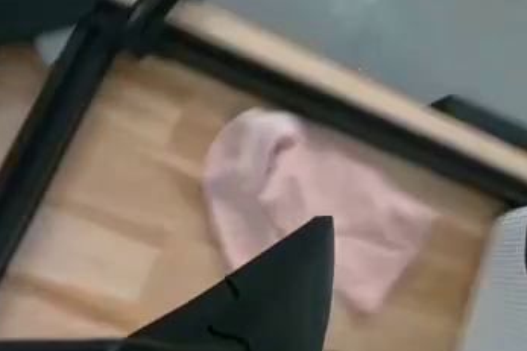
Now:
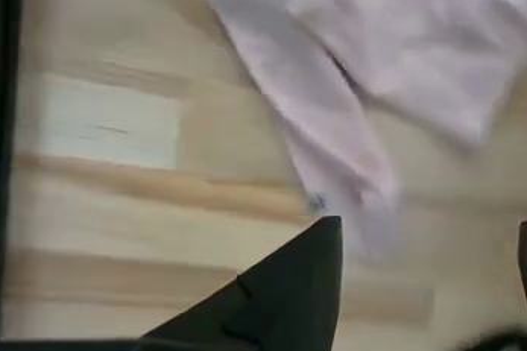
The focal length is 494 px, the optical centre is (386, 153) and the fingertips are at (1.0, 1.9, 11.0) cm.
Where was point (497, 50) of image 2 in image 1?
[395, 247]
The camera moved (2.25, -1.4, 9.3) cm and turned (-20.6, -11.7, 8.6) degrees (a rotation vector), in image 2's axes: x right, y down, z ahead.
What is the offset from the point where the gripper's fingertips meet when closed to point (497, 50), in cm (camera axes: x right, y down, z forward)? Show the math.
In image 1: (395, 247)
Lens distortion: small
With the camera's turn undone = (395, 247) rotated by (20.6, 11.7, -8.6) degrees = (499, 57)
Parallax in y = 57 - 50 = 7 px, too small to triangulate
Depth by eye ≈ 23.7 cm
Right of the camera = (x - centre x) · depth / focal length = (497 - 386) · 23.7 / 494 = 5.3 cm
Down from the camera = (y - centre y) · depth / focal length = (50 - 153) · 23.7 / 494 = -4.9 cm
From the fingertips = (right, down, depth) - fingertips = (5.3, -4.9, 23.7) - (1.0, 1.9, 11.0) = (4.3, -6.8, 12.7) cm
Between the fingers? no
